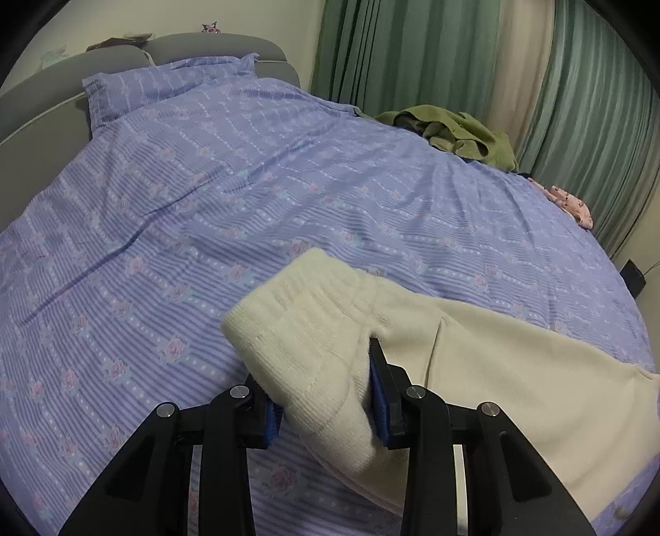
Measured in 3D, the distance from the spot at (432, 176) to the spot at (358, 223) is 11.5 inches.
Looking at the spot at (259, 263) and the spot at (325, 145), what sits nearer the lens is the spot at (259, 263).
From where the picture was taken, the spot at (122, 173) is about 10.8 inches away.
